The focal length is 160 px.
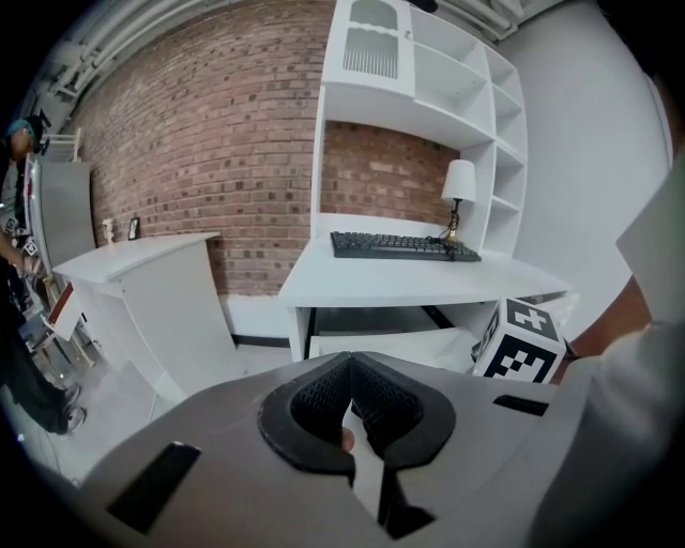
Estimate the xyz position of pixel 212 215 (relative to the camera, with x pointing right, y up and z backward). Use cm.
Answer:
(-70.7, 30.0, -67.5)

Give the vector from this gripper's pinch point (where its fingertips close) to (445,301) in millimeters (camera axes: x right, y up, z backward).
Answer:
(128, 14, -94)

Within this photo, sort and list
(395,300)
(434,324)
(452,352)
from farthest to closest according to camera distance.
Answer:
(434,324) > (452,352) > (395,300)

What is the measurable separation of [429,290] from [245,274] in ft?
3.010

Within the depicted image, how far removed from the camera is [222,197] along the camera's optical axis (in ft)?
2.138

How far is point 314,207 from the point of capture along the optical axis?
46.5cm

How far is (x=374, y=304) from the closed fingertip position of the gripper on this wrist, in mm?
85

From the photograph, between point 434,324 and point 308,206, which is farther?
point 308,206

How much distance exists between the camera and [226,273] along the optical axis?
801mm

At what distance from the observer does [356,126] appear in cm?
60.8

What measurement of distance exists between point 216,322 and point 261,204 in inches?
26.20

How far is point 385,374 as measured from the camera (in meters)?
0.076

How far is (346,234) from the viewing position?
0.404m

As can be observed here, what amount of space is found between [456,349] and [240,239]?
0.984 meters

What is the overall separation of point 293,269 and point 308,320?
0.162m

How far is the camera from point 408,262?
334 millimetres

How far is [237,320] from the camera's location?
0.903 metres

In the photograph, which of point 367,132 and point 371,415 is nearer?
point 371,415

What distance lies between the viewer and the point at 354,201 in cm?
75.1

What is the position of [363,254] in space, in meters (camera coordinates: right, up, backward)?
(0.032, 0.039, -0.331)

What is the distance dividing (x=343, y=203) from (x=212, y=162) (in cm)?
71.3

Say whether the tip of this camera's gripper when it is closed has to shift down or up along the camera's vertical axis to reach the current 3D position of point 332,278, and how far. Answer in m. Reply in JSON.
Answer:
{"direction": "up", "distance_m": 0.045}

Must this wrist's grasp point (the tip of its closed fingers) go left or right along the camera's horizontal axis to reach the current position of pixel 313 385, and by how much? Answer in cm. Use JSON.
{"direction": "left", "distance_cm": 2.5}

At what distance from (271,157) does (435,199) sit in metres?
0.863

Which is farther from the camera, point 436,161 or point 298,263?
point 436,161

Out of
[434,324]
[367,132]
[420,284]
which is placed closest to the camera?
[420,284]

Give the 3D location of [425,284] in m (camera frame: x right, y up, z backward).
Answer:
(0.118, -0.017, -0.234)
